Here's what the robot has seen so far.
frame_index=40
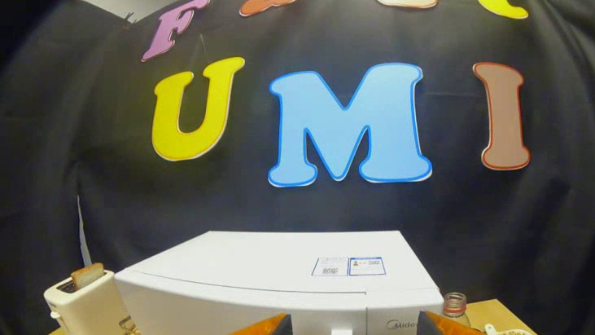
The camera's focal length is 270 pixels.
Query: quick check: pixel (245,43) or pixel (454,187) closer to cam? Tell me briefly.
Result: Going with pixel (454,187).
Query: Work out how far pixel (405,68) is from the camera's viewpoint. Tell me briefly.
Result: About 0.543 meters.
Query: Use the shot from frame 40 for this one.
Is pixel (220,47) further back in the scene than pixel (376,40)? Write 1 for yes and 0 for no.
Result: 1
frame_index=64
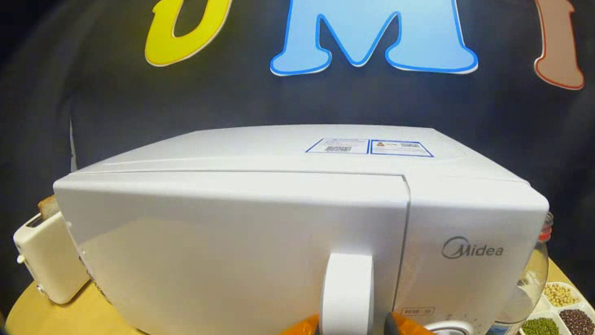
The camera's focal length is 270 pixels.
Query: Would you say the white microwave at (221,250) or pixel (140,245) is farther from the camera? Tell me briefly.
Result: Pixel (140,245).
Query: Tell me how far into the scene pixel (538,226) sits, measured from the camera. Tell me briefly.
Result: About 0.081 meters.
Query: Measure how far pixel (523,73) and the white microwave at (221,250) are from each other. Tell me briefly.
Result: Roughly 0.541 meters.
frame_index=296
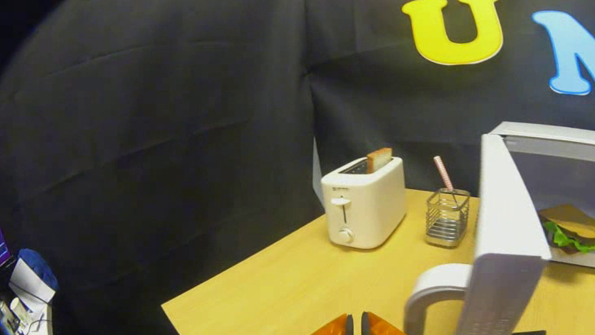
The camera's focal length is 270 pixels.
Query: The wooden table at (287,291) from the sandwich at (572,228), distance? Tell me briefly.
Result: I'd say 0.495 meters.
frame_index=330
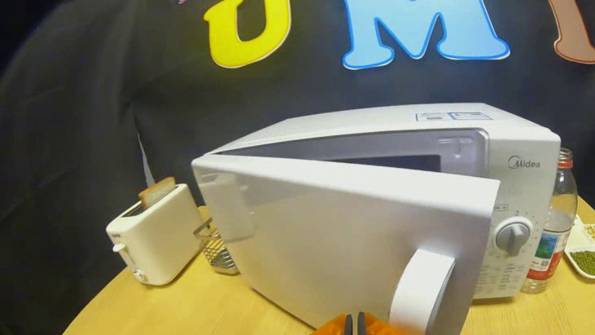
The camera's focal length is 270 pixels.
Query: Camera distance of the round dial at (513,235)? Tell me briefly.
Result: I'd say 0.181 meters.
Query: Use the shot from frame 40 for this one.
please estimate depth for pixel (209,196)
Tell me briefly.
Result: 0.637 meters.
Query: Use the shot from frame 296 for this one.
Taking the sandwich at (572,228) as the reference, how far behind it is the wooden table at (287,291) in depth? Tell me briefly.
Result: Approximately 0.182 meters.
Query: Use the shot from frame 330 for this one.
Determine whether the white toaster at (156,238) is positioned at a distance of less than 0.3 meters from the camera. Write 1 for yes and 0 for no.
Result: 0
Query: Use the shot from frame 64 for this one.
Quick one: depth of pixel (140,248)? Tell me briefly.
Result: Approximately 0.150 meters.
